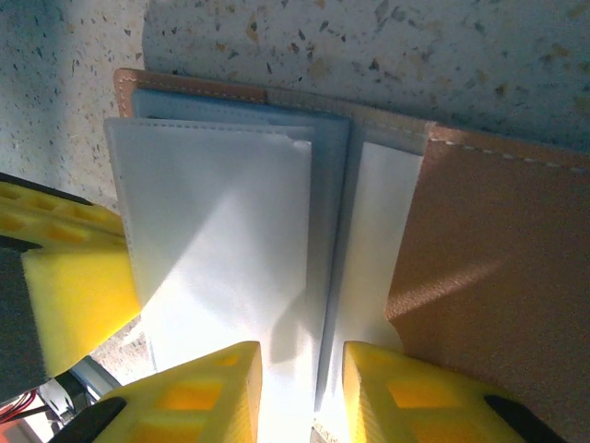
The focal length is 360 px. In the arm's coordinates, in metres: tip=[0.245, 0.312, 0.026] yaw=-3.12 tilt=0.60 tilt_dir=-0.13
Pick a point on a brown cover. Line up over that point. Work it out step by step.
Brown cover: at (498, 268)
Where the gripper would land: (312, 348)
Error right in the image: about 0.039 m
Error up in the image: about 0.034 m
Image right, in the arm's axes = (cos(yaw), sin(yaw)) = (cos(-3.12), sin(-3.12)) = (-1.000, -0.022)
Image up, in the arm's axes = (-sin(yaw), cos(yaw)) = (0.022, -1.000)
Move = error right * image right + error up * image up = 0.039 * (-1.000, -0.022) + 0.034 * (0.022, -1.000) = (-0.038, -0.035) m
Goal = tip + move = (0.245, 0.312) + (-0.038, -0.035) = (0.207, 0.277) m
Distance to move = sqrt((-0.038)^2 + (-0.035)^2) = 0.052 m
Already lined up (within 0.02 m)? 0.052 >= 0.02, so no
